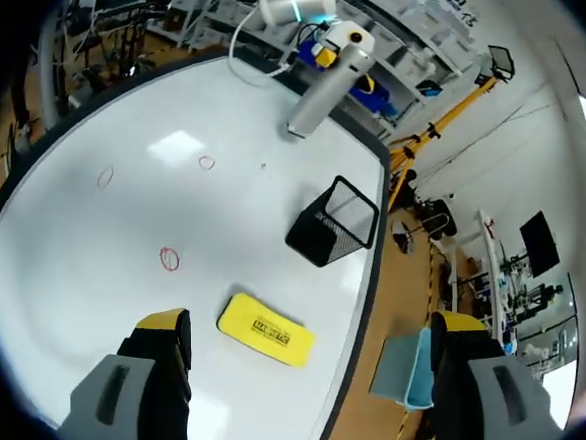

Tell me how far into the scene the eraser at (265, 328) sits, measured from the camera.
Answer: 208 mm or so.
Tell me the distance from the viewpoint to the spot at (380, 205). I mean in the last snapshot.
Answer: Estimated at 473 mm.
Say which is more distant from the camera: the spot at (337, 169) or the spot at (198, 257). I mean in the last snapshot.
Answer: I think the spot at (337, 169).
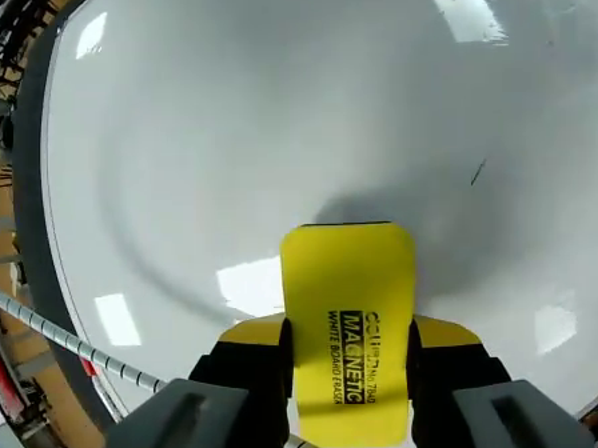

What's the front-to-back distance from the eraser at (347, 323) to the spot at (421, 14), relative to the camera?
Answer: Depth difference is 31 mm.
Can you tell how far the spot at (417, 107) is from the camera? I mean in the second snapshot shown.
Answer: The spot at (417, 107) sits about 130 mm away.
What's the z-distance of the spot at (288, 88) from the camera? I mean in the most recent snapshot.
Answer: Somewhere near 142 mm.
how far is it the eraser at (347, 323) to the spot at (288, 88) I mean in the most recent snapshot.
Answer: Close to 121 mm.
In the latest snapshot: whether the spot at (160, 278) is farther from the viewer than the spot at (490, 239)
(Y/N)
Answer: Y
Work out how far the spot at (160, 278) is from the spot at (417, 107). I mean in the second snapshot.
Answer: That's roughly 184 mm.
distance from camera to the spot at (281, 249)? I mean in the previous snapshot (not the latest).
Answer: The depth is 296 mm.
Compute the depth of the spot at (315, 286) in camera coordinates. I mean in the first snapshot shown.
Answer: The depth is 294 mm.
